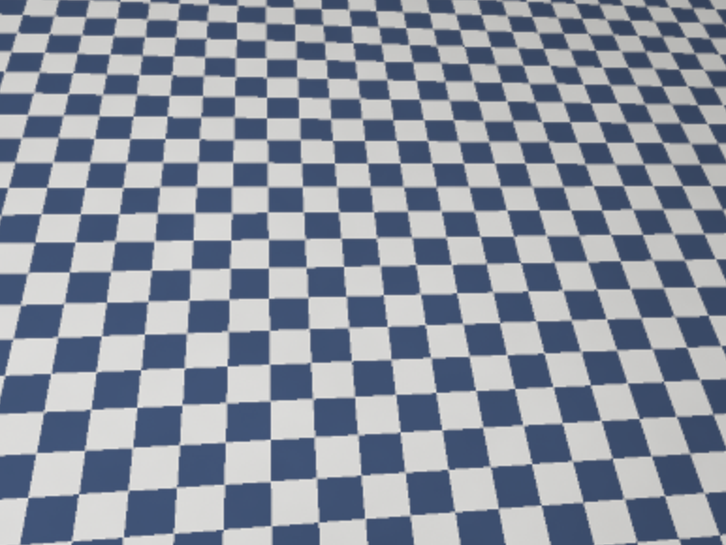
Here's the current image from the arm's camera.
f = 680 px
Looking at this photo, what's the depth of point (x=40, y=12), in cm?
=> Somewhere near 41.4 cm.
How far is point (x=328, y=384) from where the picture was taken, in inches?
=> Maybe 10.8 in.
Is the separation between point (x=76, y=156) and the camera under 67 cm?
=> Yes
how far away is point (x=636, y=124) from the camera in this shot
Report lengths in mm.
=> The camera is 391 mm from point (x=636, y=124).
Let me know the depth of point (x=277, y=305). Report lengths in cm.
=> Around 29.7 cm.
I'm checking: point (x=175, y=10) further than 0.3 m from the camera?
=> Yes
